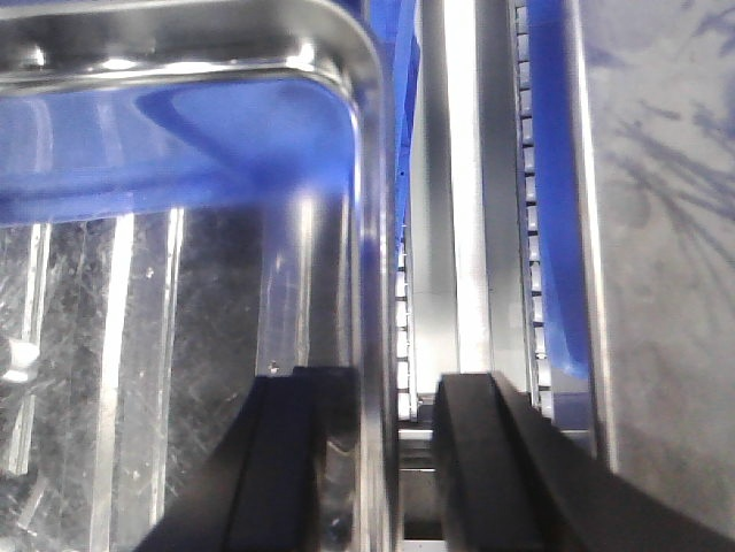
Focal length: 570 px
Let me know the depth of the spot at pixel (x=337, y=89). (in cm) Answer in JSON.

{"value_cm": 13.0}

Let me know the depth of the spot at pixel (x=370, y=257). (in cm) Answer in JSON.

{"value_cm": 11.7}

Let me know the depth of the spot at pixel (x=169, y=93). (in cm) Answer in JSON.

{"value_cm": 13.9}

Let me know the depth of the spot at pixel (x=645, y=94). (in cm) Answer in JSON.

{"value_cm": 11.5}

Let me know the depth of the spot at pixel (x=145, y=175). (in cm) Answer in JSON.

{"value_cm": 16.8}

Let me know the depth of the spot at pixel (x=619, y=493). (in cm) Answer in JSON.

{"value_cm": 7.1}

